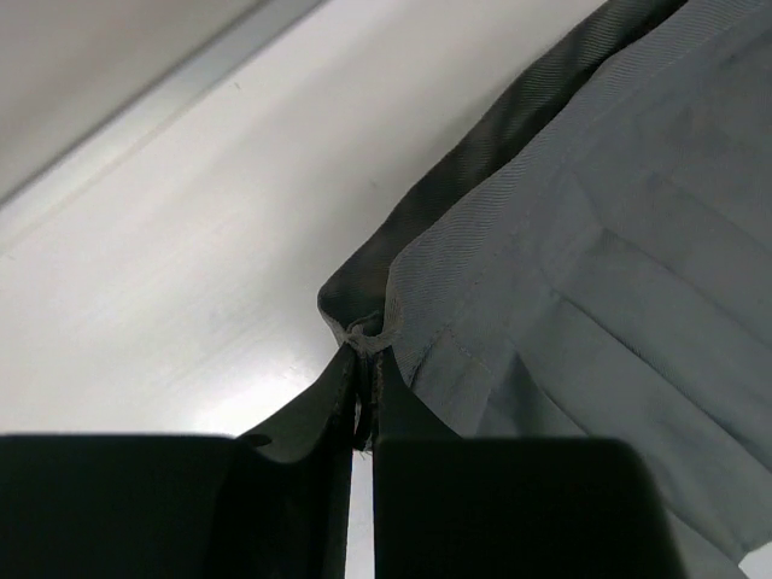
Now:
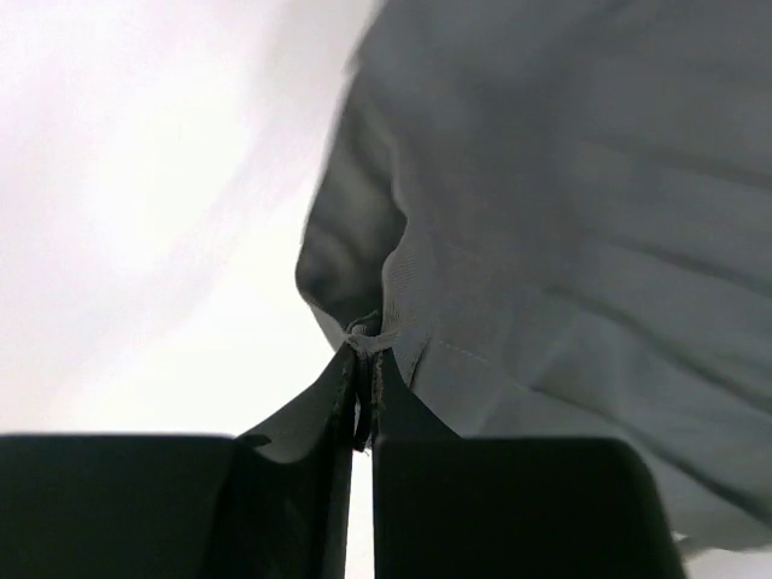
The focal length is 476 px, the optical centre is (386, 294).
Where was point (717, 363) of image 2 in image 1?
out of view
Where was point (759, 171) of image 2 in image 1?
out of view
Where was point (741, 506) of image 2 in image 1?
out of view
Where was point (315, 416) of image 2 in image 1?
on the gripper
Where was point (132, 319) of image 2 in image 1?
out of view
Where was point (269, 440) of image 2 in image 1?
on the gripper
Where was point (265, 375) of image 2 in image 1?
out of view
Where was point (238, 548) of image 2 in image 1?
on the gripper
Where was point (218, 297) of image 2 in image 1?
out of view
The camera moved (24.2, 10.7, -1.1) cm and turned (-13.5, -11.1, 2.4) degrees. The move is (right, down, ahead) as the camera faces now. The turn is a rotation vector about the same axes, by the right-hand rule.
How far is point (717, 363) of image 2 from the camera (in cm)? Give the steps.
Match in image 1: out of view, so can't triangulate
Estimated depth ≈ 28.4 cm
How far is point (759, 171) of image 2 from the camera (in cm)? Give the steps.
Match in image 1: out of view, so can't triangulate
Estimated depth ≈ 25.1 cm
